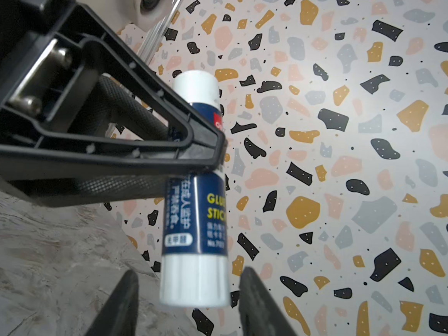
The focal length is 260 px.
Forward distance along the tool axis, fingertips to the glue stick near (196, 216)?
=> Roughly 9 millimeters.
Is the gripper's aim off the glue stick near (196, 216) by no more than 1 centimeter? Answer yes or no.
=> No
